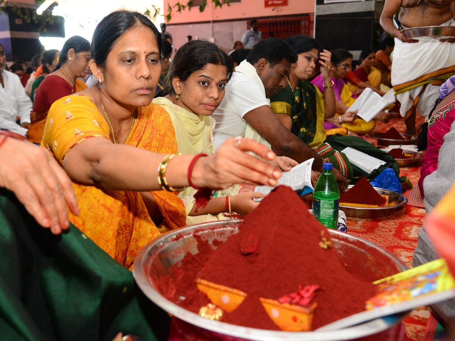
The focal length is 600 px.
| farther item, the gold bangle near (163, 173) vs the gold necklace near (113, 129) | the gold necklace |
